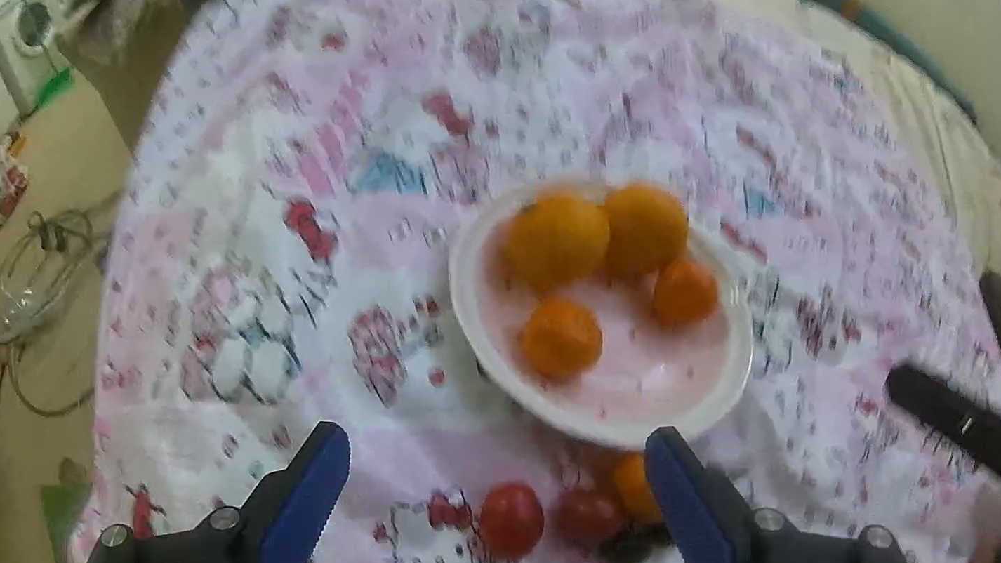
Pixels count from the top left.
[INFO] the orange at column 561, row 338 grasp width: 4.3 centimetres
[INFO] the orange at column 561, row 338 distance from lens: 22.1 centimetres
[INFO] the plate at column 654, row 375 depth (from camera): 25.1 centimetres
